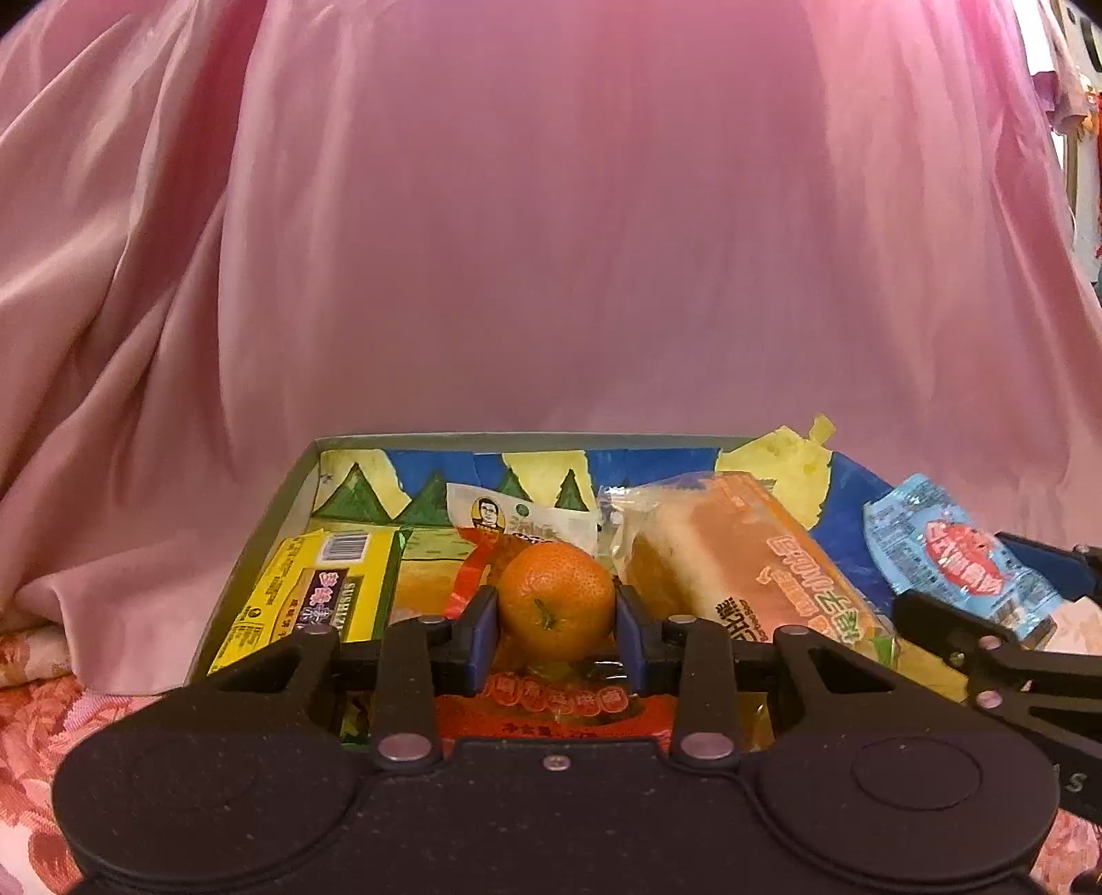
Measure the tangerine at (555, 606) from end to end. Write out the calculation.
True size ≈ 3.3 cm
Edges: (555, 542), (555, 661)
Apparent size = 661 - 542 = 119 px
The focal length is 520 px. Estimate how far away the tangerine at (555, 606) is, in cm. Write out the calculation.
Distance = focal length × true size / apparent size = 520 × 3.3 / 119 = 14.4 cm
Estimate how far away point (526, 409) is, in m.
0.338
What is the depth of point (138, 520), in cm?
21.8
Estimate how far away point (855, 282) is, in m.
0.384
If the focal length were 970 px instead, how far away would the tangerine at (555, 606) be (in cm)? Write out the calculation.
Distance = focal length × true size / apparent size = 970 × 3.3 / 119 = 26.9 cm
